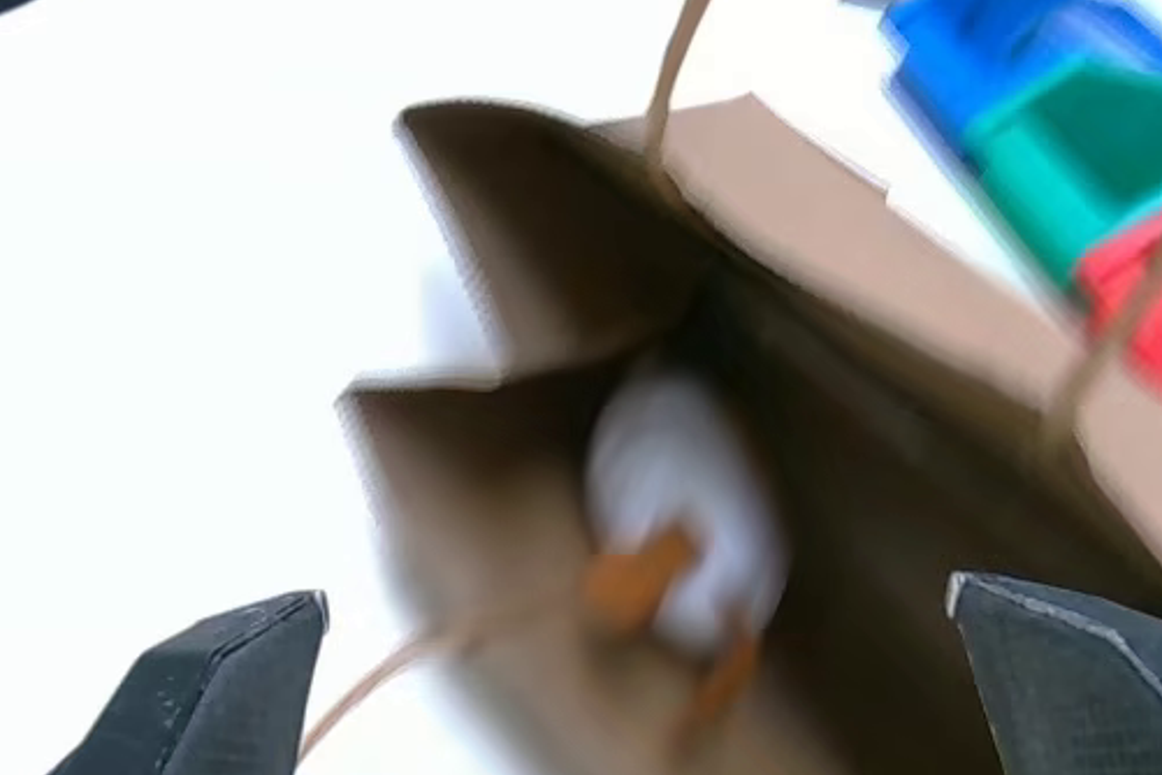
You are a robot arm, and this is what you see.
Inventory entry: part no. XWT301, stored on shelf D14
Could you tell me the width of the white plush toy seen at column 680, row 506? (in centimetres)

5.0

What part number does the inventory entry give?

XWT301

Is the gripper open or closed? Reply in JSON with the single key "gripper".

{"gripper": "open"}

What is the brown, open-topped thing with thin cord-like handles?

a paper bag

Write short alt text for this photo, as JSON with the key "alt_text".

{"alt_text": "Blurry view from a gripper looking into a brown paper bag that holds a white and orange object, on a white surface"}

